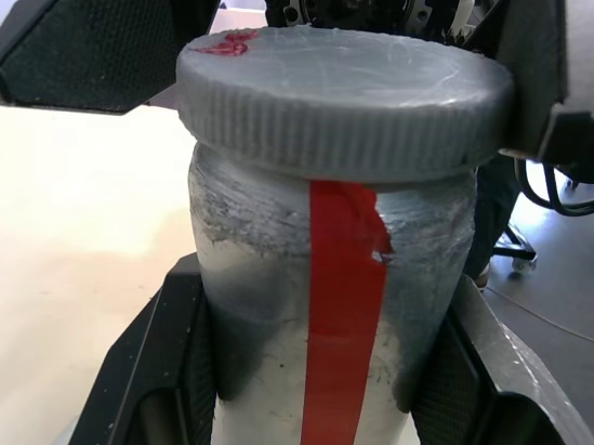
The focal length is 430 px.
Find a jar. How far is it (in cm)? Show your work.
Location: (325, 352)
Edges: (198, 259), (464, 259)
Apparent span = 464 - 198 = 266 px
Physical span ≈ 4.0 cm
Depth = focal length · physical span / apparent span = 430 · 4.0 / 266 = 6.5 cm
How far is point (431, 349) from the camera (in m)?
0.07
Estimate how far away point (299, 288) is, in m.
0.06
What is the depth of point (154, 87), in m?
0.08
